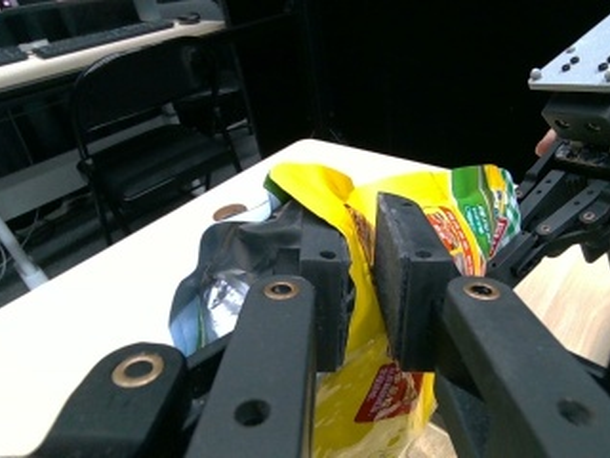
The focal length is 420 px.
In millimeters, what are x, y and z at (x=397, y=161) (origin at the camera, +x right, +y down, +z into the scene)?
(148, -108, 652)

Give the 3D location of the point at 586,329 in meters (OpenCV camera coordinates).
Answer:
(0.244, 0.087, 0.343)

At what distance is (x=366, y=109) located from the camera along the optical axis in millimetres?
1472

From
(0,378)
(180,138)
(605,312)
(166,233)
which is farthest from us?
(180,138)

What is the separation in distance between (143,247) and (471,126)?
1003 mm

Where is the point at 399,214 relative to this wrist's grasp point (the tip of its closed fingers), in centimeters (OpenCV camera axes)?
(0.7, -0.6, -1.0)

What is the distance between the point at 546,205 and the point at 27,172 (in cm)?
172.5

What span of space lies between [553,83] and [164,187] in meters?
1.158

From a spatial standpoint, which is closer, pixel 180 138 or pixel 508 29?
pixel 508 29

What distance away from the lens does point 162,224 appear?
599 mm

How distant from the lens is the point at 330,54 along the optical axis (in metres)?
1.475

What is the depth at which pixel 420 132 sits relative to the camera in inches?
52.87

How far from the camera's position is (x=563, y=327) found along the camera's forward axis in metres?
0.349

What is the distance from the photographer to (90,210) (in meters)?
2.000

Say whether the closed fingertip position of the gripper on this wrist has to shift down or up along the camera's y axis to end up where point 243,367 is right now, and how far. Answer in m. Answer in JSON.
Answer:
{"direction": "down", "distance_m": 0.017}

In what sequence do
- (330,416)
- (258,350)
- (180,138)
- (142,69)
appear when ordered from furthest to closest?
(180,138) → (142,69) → (330,416) → (258,350)

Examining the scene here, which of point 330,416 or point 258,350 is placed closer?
point 258,350

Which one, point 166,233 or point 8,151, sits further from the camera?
point 8,151

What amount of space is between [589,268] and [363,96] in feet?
3.848

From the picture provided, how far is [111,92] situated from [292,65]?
0.724 m

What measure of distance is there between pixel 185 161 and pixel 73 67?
370 millimetres

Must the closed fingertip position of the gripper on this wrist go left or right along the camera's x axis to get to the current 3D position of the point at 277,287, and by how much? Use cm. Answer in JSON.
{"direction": "left", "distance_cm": 2.2}

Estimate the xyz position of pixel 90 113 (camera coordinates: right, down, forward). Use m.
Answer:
(-0.543, -0.293, 1.080)

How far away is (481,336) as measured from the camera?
62mm

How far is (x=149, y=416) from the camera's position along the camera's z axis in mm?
53

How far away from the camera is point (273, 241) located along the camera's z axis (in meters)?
0.115

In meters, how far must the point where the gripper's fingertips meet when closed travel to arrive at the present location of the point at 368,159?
0.583
